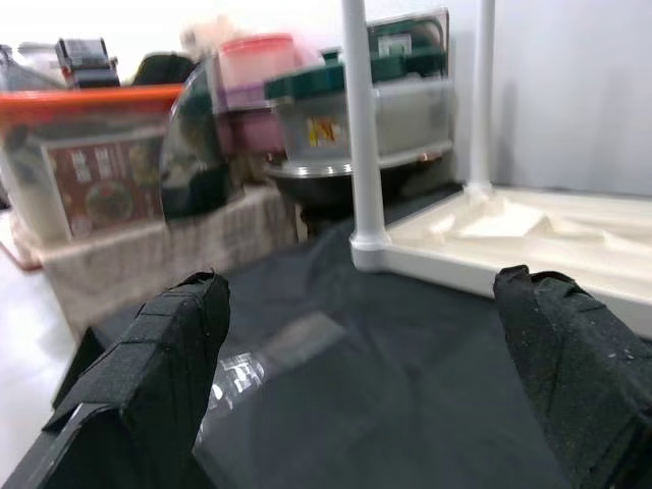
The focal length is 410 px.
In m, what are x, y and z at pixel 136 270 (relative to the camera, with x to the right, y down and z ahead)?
(-0.397, 0.062, 0.840)

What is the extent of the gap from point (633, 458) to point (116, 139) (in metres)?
0.913

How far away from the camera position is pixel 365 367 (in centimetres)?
36.3

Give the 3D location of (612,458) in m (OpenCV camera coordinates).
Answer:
(0.043, 0.033, 0.063)

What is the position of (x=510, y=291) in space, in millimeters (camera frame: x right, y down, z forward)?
(41, 12, 93)

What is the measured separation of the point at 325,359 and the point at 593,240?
374 millimetres

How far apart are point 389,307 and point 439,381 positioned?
131 mm

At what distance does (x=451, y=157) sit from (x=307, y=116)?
0.357 meters

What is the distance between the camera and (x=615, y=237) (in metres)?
0.509

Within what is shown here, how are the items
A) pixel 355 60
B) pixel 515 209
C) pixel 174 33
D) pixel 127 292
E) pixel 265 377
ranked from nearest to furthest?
pixel 265 377
pixel 355 60
pixel 515 209
pixel 127 292
pixel 174 33

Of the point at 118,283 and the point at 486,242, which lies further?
the point at 118,283

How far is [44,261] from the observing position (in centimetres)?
73.2

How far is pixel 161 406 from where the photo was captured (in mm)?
69

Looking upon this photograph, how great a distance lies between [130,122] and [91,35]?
20.7cm

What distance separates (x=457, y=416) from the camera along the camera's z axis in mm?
302

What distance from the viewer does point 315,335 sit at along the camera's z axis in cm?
41.8

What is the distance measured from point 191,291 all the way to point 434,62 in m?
0.940

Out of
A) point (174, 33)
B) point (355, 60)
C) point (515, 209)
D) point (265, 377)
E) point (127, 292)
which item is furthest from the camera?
point (174, 33)

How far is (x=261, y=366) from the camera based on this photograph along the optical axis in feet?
1.230

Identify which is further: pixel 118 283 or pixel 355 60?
pixel 118 283

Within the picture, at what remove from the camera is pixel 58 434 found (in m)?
0.055

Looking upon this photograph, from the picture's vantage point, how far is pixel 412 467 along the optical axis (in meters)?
0.263

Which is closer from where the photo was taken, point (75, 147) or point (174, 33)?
point (75, 147)
